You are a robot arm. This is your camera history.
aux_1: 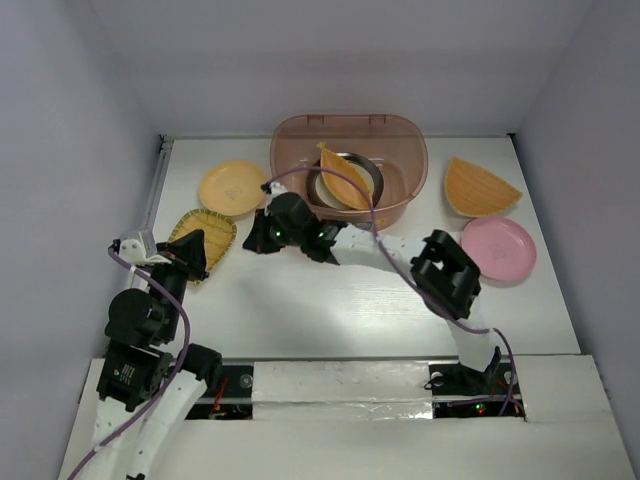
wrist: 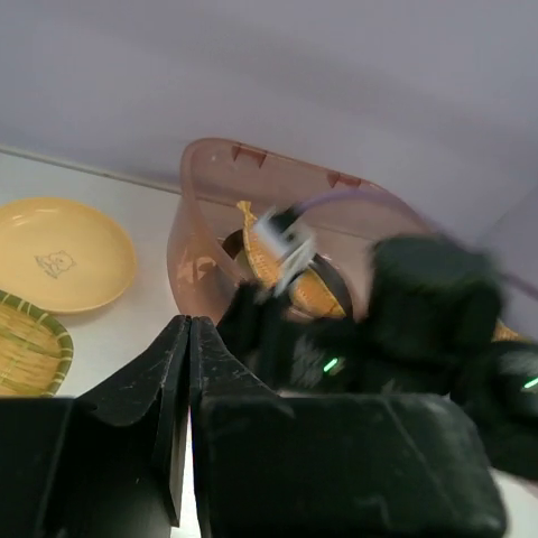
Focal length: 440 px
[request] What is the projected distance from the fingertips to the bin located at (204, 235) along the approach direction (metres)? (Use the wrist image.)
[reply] 0.248 m
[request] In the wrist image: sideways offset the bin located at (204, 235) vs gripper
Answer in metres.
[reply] Right: 0.004 m
